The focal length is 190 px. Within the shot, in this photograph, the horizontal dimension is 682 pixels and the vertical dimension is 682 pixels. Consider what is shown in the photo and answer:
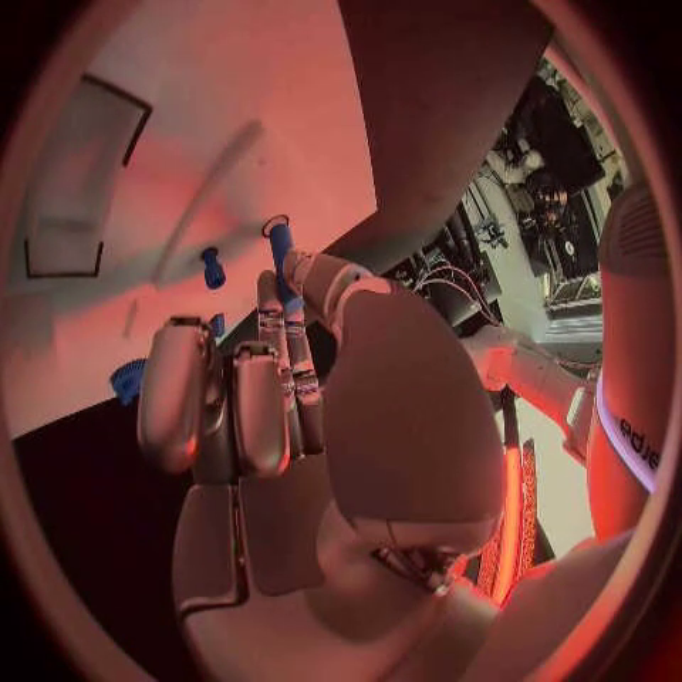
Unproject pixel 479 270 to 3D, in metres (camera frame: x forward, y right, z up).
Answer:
(0.457, 0.428, 0.166)

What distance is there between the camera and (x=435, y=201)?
0.835 feet

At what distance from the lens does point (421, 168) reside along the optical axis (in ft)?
0.52

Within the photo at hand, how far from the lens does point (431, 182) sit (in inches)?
7.67

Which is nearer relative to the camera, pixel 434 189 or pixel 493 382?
pixel 434 189

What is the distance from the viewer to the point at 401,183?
17.3 centimetres

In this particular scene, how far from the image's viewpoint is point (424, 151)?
0.441ft

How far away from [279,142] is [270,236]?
56 millimetres

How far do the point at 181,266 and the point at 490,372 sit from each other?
1.812ft

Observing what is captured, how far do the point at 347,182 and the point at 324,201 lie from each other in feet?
0.07

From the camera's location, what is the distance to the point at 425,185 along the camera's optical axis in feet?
0.65

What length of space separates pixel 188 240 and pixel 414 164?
0.20 metres

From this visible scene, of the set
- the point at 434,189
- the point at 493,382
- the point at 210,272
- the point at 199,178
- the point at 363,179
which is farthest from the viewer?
the point at 493,382

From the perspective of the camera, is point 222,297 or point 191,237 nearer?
point 191,237

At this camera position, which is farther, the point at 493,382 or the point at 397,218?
the point at 493,382

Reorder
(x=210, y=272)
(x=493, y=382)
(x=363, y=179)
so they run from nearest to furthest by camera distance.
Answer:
(x=210, y=272)
(x=363, y=179)
(x=493, y=382)

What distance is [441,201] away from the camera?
0.27 metres

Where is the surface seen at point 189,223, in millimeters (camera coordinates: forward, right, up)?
(79, -80, 51)

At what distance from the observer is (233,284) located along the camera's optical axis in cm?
16.1

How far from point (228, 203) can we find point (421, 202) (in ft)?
0.86

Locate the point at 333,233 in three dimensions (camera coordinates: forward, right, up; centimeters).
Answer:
(19.6, -0.3, 9.3)

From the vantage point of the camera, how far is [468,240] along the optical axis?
0.46 meters

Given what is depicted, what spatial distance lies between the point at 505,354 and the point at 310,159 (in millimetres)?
484
